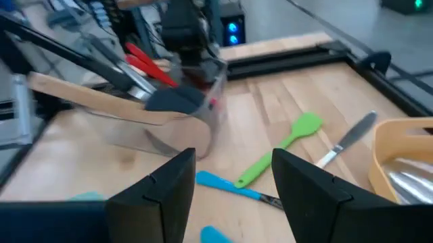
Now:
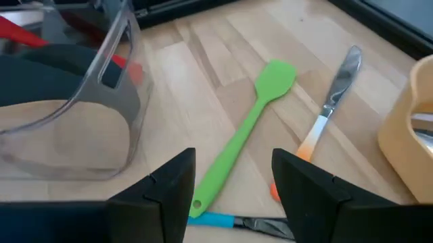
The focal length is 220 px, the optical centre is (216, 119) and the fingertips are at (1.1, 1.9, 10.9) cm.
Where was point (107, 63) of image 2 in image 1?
[210, 100]
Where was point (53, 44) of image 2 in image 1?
[180, 86]
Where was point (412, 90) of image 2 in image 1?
[374, 141]
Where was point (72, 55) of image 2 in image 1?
[191, 93]
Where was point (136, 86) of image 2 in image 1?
[218, 114]
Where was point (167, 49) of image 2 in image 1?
[238, 96]
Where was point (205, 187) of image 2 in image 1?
[248, 173]
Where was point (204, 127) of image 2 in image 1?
[253, 144]
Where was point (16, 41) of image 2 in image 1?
[165, 82]
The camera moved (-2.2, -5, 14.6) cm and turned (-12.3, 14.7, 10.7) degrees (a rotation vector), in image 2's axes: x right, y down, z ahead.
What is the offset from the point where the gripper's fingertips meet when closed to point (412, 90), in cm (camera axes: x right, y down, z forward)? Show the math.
Same point in image 1: (374, 141)
Lens distortion: small
Without the rotation = (374, 141) rotated by (12.3, -14.7, -10.7) degrees = (299, 72)
Disparity in x = 299 - 412 = -113 px
Pixels from centre = 299 - 216 = 83 px
Depth = (focal length · move right - pixels from centre · move ahead) / disparity = (220 · (-2.2) - 83 · 14.6) / (-113) = (-484 - 1211.8) / (-113) = -1695.8 / (-113) = 15.0 cm
Right of the camera = (x - centre x) · depth / focal length = (412 - 216) · 15.0 / 220 = 13.4 cm
Down from the camera = (y - centre y) · depth / focal length = (90 - 119) · 15.0 / 220 = -2.0 cm
Offset = (right, down, depth) - fingertips = (13.4, -2.0, 15.0) - (1.1, 1.9, 10.9) = (12.3, -3.9, 4.1) cm
Would closing now pinch that exact spot? no
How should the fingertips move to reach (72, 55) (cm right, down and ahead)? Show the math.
Same point in image 1: (191, 93)
Lens distortion: small
Without the rotation = (191, 93) rotated by (12.3, -14.7, -10.7) degrees = (118, 51)
Disparity in x = 118 - 72 = 46 px
Pixels from centre = 118 - 216 = -98 px
Depth = (focal length · move right - pixels from centre · move ahead) / disparity = (220 · (-2.2) - (-98) · 14.6) / 46 = (-484 - (-1430.8)) / 46 = 946.8 / 46 = 20.6 cm
Right of the camera ≈ -13.6 cm
Down from the camera ≈ -6.2 cm
Offset = (right, down, depth) - fingertips = (-13.6, -6.2, 20.6) - (1.1, 1.9, 10.9) = (-14.7, -8.1, 9.7) cm
Would closing now pinch that exact spot? no
